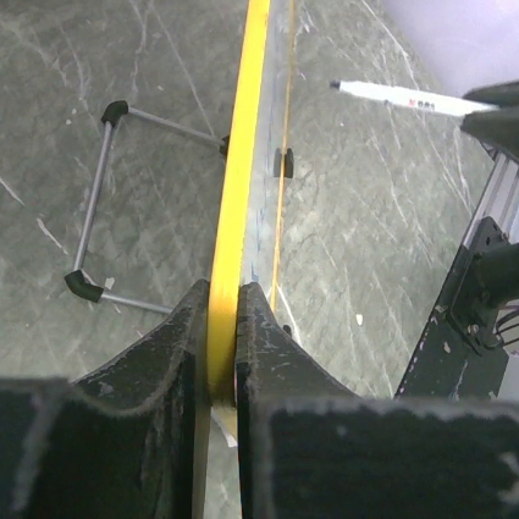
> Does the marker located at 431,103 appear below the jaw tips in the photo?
no
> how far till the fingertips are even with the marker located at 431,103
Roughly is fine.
15 cm
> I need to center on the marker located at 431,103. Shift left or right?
right
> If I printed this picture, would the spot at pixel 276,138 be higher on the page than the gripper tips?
yes
